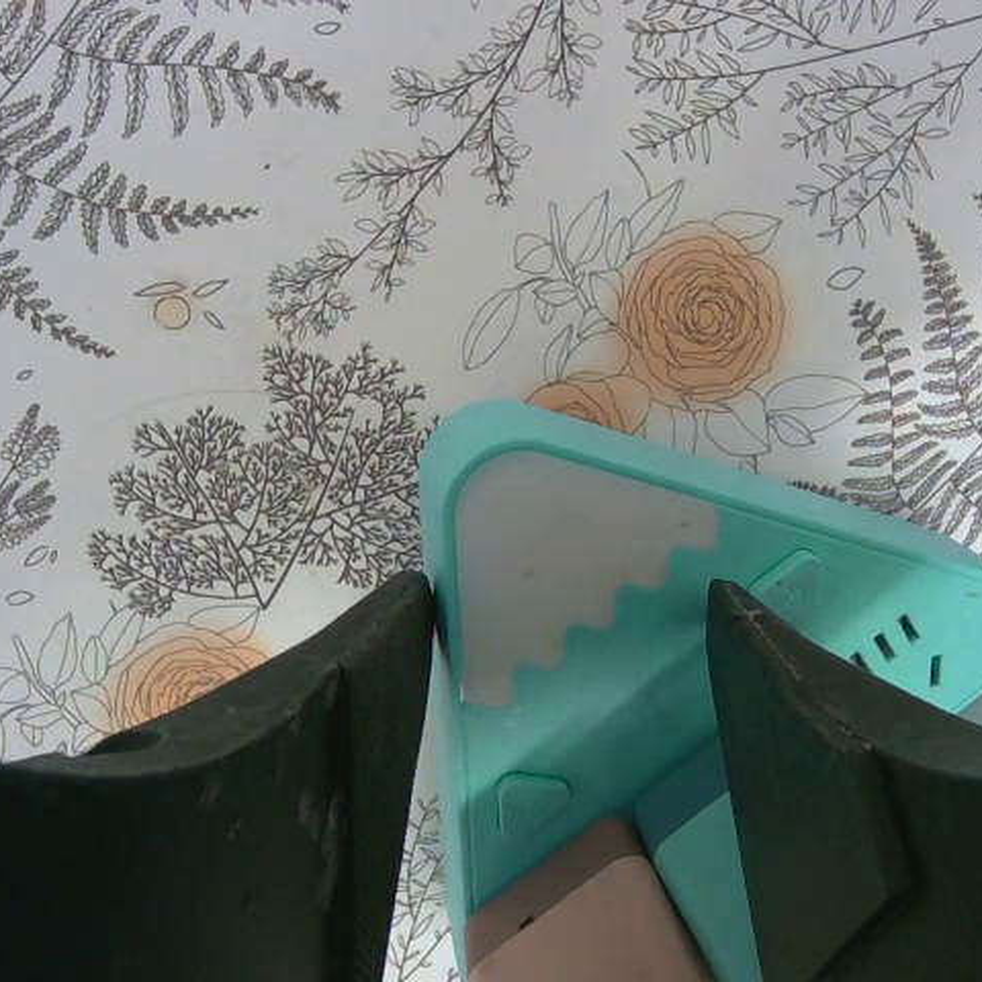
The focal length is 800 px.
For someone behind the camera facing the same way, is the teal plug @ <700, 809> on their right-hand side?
yes
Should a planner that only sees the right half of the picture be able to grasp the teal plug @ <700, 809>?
yes
